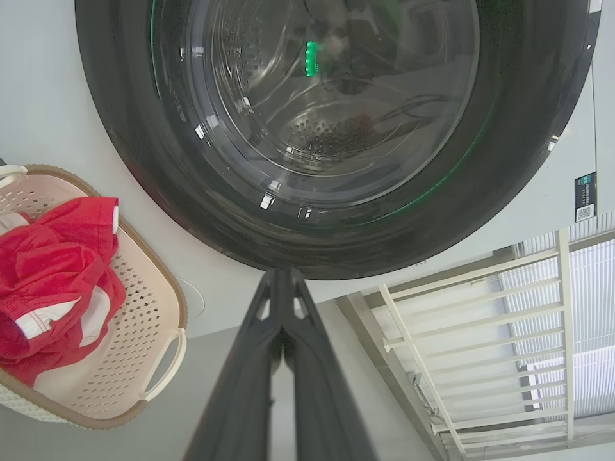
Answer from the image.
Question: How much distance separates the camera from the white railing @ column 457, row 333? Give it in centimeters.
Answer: about 186.7 cm

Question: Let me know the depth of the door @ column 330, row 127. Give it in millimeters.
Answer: about 404 mm

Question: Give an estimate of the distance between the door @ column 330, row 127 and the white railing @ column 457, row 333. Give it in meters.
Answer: about 1.861 m

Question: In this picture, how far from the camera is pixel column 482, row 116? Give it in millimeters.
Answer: about 335 mm

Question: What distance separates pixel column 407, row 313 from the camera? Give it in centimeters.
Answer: about 191.3 cm

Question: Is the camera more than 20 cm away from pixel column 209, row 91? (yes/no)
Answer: yes

